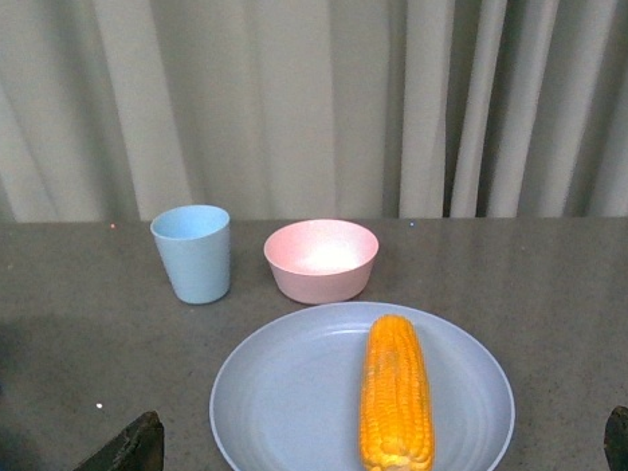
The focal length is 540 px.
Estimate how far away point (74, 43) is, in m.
0.611
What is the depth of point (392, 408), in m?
0.355
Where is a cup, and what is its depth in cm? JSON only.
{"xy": [193, 252], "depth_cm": 50.5}
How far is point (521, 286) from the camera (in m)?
0.572
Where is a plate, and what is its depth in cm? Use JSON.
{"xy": [285, 419], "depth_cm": 40.6}
